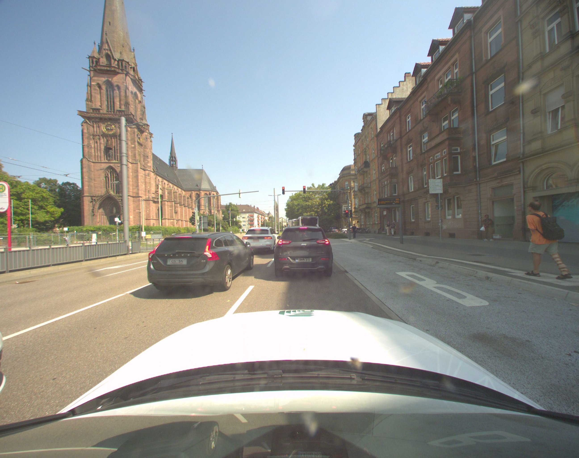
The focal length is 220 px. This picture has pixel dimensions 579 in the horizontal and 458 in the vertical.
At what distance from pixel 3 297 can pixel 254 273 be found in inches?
260

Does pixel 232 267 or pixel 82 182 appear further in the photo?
pixel 82 182

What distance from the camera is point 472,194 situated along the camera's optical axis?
16.2 metres

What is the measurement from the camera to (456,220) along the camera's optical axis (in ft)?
59.0

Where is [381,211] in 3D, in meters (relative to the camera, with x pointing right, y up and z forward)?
(14.07, 2.49, 34.77)

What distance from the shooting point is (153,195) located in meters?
68.2

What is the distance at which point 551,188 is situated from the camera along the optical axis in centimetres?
1171

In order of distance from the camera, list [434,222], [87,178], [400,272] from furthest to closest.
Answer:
[87,178] → [434,222] → [400,272]

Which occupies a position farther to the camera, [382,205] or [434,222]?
[434,222]

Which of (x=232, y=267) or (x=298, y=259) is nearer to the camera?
(x=232, y=267)

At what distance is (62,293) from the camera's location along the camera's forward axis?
5605 mm

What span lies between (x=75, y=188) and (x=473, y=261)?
100m

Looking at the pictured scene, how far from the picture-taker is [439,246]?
1319 cm

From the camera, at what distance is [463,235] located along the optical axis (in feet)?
56.1

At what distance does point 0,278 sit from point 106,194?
6188 centimetres

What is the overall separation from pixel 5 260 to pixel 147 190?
67.4 metres

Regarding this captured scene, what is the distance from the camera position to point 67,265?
394 inches

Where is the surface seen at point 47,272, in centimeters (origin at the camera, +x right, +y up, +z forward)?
(-1026, -186, 904)

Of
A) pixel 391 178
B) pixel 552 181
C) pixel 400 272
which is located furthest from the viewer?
pixel 391 178

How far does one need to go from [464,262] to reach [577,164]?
9510 millimetres

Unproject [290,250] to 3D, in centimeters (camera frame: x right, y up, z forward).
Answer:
(-9, -65, 634)

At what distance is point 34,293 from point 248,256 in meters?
5.87

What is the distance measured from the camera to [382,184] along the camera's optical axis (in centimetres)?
3051
